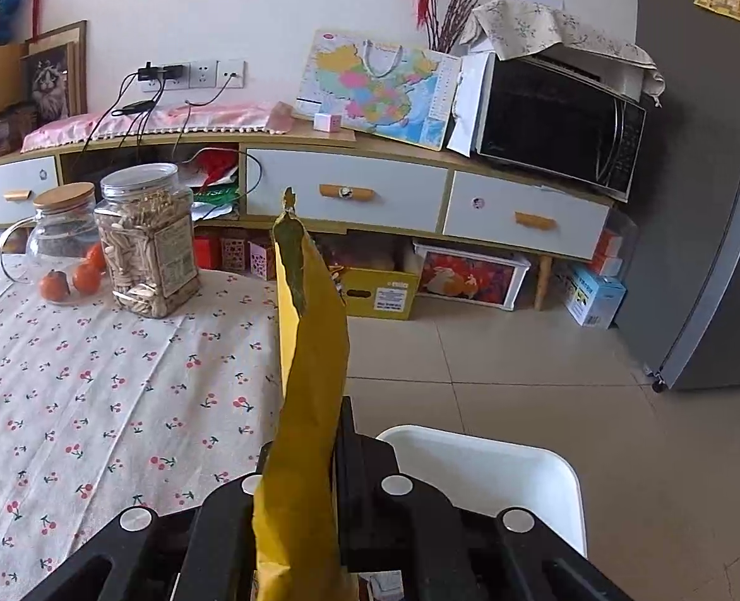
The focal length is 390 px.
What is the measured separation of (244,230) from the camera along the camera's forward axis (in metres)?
1.041

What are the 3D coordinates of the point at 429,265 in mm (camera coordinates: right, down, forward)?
(165, -96, 1064)

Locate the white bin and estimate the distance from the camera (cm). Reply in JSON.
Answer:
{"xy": [488, 464], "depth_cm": 37.3}

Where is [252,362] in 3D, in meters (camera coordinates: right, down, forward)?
(-0.111, 0.059, 0.357)

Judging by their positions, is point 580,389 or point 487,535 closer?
point 487,535

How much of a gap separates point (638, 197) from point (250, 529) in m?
1.321

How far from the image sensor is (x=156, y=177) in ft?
1.078

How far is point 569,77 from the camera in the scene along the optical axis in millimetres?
707

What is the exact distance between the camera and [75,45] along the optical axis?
0.785 m

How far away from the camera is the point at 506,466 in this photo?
14.57 inches

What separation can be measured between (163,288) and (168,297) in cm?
1.3

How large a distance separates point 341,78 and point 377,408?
85.3 centimetres

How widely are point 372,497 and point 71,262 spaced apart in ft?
1.506

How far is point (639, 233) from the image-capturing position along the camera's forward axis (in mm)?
984

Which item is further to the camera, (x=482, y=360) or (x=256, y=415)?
(x=482, y=360)

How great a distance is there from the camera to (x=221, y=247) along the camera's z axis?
1.070m

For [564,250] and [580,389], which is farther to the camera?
[564,250]

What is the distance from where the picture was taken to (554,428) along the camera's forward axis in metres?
0.746

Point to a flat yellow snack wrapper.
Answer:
(311, 407)
